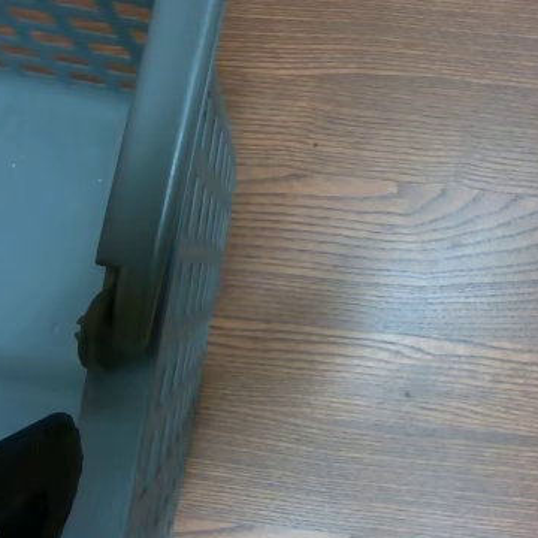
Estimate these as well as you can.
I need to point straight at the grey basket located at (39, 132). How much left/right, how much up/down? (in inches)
9.2 inches to the left, 0.1 inches up
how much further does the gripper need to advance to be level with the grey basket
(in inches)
approximately 12.8 inches
